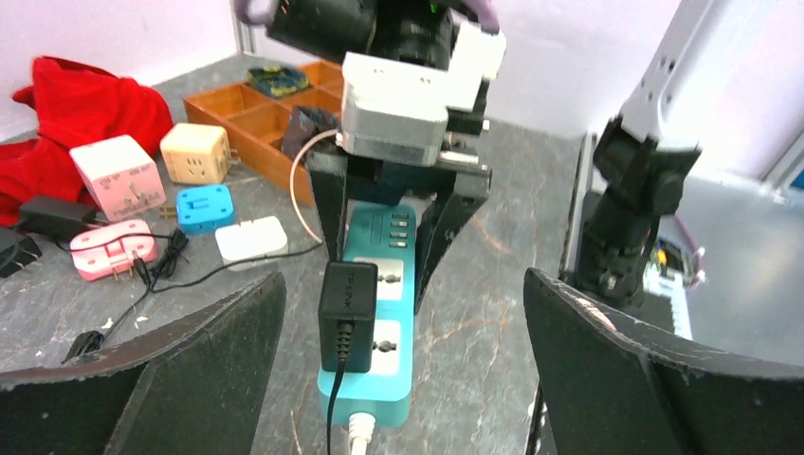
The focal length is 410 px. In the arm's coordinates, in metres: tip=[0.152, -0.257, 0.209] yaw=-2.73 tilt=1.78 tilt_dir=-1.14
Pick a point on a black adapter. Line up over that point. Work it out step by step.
Black adapter: pixel (347, 307)
Where the gripper would land: (388, 404)
Error right in the picture ≈ -0.022 m
Error up in the picture ≈ 0.019 m
Picture right, in the arm's axes = (cos(yaw), sin(yaw)) = (cos(-2.73), sin(-2.73)) = (-0.916, -0.400)
Picture up, in the arm's axes = (-sin(yaw), cos(yaw)) = (0.400, -0.916)
Move = error right × picture right + error up × picture up = -0.022 × (-0.916, -0.400) + 0.019 × (0.400, -0.916) = (0.028, -0.009) m
New position = tip + move = (0.152, -0.257) + (0.028, -0.009) = (0.180, -0.266) m
Length of the move = √(0.028² + (-0.009)²) = 0.029 m
Already lined up (within 0.02 m)? 0.029 ≥ 0.02, so no
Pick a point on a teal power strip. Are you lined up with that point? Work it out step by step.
Teal power strip: pixel (380, 239)
Where the gripper would land: (388, 404)
Error right in the picture ≈ -0.010 m
Error up in the picture ≈ 0.115 m
Picture right, in the arm's axes = (cos(yaw), sin(yaw)) = (cos(-2.73), sin(-2.73)) = (-0.916, -0.400)
Picture up, in the arm's axes = (-sin(yaw), cos(yaw)) = (0.400, -0.916)
Move = error right × picture right + error up × picture up = -0.010 × (-0.916, -0.400) + 0.115 × (0.400, -0.916) = (0.055, -0.101) m
New position = tip + move = (0.152, -0.257) + (0.055, -0.101) = (0.207, -0.358) m
Length of the move = √(0.055² + (-0.101)²) = 0.115 m
Lined up (within 0.02 m)? 0.115 ≥ 0.02, so no
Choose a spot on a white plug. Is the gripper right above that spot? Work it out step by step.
White plug: pixel (249, 239)
Where the gripper would land: (388, 404)
Error right in the picture ≈ -0.142 m
Error up in the picture ≈ 0.212 m
Picture right, in the arm's axes = (cos(yaw), sin(yaw)) = (cos(-2.73), sin(-2.73)) = (-0.916, -0.400)
Picture up, in the arm's axes = (-sin(yaw), cos(yaw)) = (0.400, -0.916)
Move = error right × picture right + error up × picture up = -0.142 × (-0.916, -0.400) + 0.212 × (0.400, -0.916) = (0.215, -0.137) m
New position = tip + move = (0.152, -0.257) + (0.215, -0.137) = (0.367, -0.394) m
Length of the move = √(0.215² + (-0.137)²) = 0.255 m
Lined up (within 0.02 m)? 0.255 ≥ 0.02, so no
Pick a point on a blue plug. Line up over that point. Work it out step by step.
Blue plug: pixel (205, 206)
Where the gripper would land: (388, 404)
Error right in the picture ≈ -0.204 m
Error up in the picture ≈ 0.260 m
Picture right, in the arm's axes = (cos(yaw), sin(yaw)) = (cos(-2.73), sin(-2.73)) = (-0.916, -0.400)
Picture up, in the arm's axes = (-sin(yaw), cos(yaw)) = (0.400, -0.916)
Move = error right × picture right + error up × picture up = -0.204 × (-0.916, -0.400) + 0.260 × (0.400, -0.916) = (0.291, -0.157) m
New position = tip + move = (0.152, -0.257) + (0.291, -0.157) = (0.443, -0.414) m
Length of the move = √(0.291² + (-0.157)²) = 0.331 m
Already lined up (within 0.02 m)? 0.331 ≥ 0.02, so no
